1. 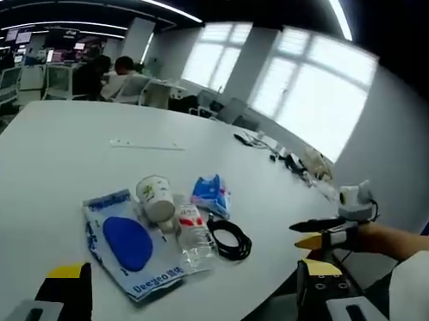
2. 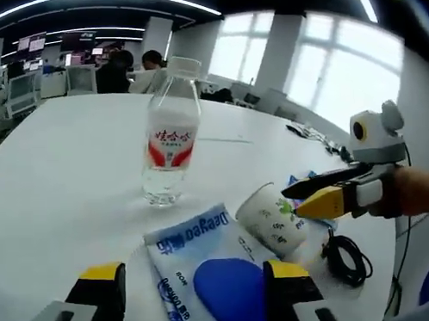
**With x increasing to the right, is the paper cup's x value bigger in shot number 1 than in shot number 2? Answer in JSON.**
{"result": "no"}

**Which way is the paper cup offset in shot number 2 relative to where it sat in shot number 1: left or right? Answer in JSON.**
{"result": "right"}

